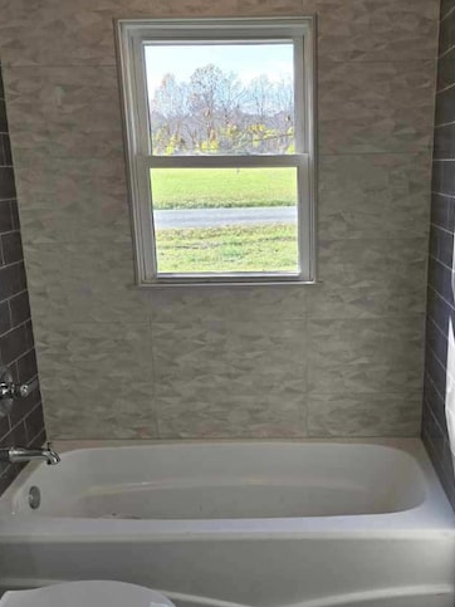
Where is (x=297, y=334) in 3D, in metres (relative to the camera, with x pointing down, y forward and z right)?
(0.13, 2.99, 0.29)

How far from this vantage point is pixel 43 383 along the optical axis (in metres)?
3.12

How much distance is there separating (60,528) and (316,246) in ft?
4.66

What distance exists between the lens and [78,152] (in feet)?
9.64

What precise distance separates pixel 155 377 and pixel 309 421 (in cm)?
68

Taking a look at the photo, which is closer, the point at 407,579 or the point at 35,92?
the point at 407,579

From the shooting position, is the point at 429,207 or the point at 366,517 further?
the point at 429,207

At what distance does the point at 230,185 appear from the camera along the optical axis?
295cm

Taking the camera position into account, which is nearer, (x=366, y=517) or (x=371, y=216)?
(x=366, y=517)

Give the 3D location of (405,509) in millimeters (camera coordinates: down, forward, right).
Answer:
(784, 2656, 676)

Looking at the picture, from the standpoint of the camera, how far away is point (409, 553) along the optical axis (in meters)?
2.22

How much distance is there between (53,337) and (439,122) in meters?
1.75

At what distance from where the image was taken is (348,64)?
2773 mm

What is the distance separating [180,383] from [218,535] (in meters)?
0.91

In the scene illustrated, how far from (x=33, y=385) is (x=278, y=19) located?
172cm

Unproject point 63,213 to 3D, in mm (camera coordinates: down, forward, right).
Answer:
(-351, 2990, -643)

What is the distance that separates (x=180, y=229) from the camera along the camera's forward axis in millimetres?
3012

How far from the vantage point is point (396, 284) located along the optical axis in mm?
2905

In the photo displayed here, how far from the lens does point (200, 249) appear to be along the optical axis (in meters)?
3.02

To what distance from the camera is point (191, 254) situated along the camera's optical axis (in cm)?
303

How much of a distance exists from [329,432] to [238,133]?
1283 mm
